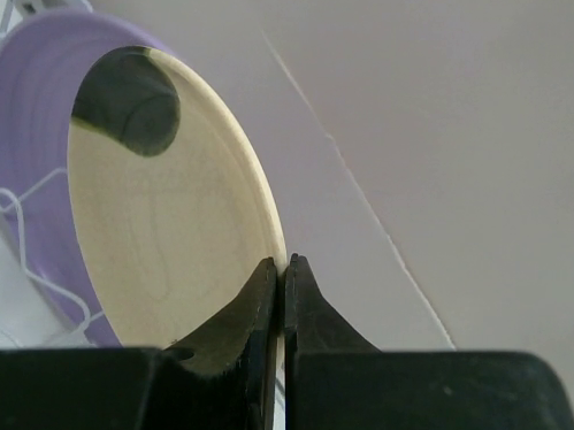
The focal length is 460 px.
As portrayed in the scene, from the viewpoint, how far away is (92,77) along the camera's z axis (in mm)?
185

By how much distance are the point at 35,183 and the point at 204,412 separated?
27.8cm

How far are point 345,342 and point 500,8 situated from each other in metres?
0.238

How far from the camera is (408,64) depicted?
0.937 ft

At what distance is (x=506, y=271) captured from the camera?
308 millimetres

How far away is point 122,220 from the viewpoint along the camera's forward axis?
0.692ft

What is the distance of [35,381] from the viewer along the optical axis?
3.3cm

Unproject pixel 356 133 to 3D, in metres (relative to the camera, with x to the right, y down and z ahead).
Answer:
(0.050, -0.059, 0.326)

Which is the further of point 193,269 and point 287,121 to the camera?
point 287,121

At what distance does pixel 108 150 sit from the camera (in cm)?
20.3

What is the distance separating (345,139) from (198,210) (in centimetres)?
17.9

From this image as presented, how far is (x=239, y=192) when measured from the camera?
0.535 ft

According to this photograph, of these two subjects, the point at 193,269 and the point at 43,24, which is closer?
the point at 193,269

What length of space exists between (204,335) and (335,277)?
1.015ft

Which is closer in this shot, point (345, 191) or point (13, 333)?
point (13, 333)

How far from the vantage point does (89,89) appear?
18.9 centimetres

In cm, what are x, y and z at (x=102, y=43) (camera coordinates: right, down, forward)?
(-8.1, -7.6, 20.0)
